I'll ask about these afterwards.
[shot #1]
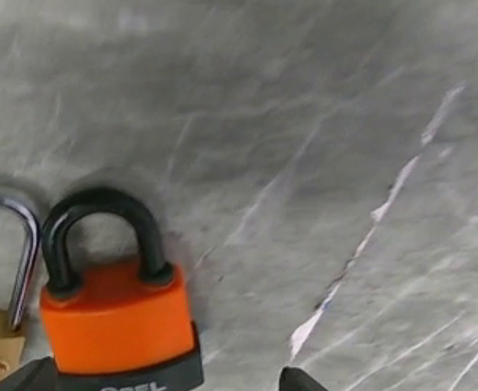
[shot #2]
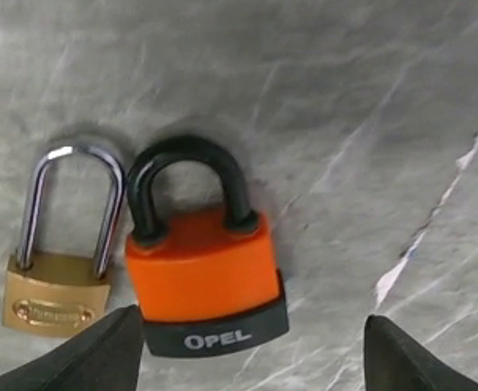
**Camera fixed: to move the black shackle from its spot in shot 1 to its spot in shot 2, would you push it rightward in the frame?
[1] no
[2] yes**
[2] yes

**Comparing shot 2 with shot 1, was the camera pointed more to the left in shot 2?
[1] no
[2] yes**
[2] yes

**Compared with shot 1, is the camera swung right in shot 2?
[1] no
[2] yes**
[1] no

